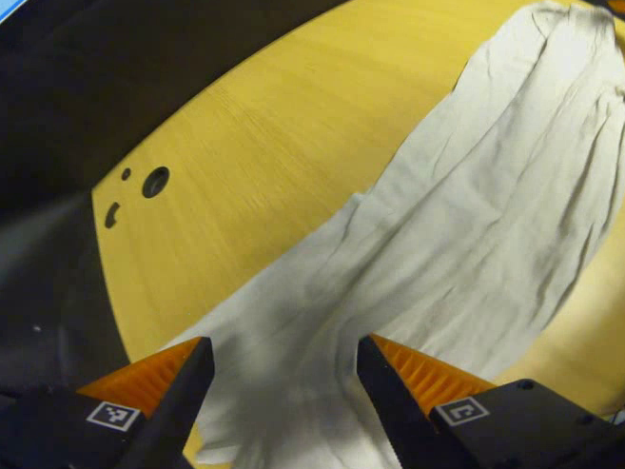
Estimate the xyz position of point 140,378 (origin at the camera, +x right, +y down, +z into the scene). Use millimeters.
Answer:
(-62, 64, 89)

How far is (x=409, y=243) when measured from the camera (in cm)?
20.7

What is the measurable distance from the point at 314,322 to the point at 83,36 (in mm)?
443

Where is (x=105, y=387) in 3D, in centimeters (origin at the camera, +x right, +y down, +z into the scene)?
(-6.9, 6.4, 7.5)

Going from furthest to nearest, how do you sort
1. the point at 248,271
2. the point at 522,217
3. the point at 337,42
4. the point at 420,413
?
1. the point at 337,42
2. the point at 248,271
3. the point at 522,217
4. the point at 420,413

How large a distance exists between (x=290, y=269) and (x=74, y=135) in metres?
0.397

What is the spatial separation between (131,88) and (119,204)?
19.8cm

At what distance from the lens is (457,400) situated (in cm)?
7.3

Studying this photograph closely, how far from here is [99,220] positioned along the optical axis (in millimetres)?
378

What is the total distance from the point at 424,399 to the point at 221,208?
270mm

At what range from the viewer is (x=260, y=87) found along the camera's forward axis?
0.380 meters

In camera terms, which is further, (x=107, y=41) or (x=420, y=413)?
(x=107, y=41)

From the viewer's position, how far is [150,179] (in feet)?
1.211

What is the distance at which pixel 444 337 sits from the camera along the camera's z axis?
0.171 meters

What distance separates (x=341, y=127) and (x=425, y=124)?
0.088m

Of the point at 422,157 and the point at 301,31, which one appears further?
the point at 301,31

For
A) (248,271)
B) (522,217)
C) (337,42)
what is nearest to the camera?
(522,217)

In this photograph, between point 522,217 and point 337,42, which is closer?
point 522,217

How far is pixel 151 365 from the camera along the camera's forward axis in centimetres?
10.1

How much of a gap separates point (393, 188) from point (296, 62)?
0.298 m

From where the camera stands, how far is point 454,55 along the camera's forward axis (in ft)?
0.962

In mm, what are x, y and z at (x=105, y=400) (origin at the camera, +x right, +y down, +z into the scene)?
(-63, 64, 67)

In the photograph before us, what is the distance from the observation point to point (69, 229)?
0.400 metres
